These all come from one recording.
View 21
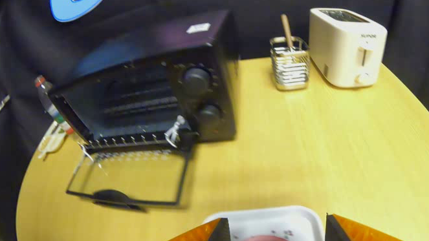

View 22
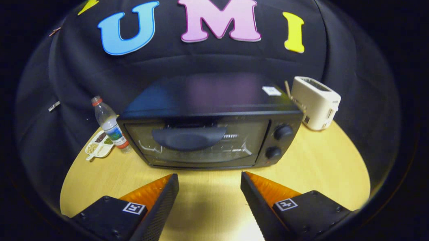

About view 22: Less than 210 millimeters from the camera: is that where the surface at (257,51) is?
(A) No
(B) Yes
(A)

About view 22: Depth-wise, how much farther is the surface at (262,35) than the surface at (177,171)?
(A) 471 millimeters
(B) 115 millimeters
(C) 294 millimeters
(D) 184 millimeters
(D)

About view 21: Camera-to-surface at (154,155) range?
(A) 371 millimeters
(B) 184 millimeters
(A)

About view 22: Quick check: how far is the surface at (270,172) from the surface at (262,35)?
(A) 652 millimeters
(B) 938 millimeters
(A)

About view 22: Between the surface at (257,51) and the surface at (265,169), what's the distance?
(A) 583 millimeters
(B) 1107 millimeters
(A)

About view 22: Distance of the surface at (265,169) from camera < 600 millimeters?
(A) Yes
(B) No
(A)

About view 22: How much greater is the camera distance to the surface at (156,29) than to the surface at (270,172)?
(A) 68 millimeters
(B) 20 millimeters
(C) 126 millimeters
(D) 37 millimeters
(C)

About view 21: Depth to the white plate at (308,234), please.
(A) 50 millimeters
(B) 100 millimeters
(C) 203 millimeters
(C)

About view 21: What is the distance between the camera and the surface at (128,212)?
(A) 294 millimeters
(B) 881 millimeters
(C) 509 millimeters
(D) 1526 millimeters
(A)

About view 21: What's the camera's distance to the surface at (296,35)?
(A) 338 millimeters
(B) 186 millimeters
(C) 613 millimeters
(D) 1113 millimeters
(C)

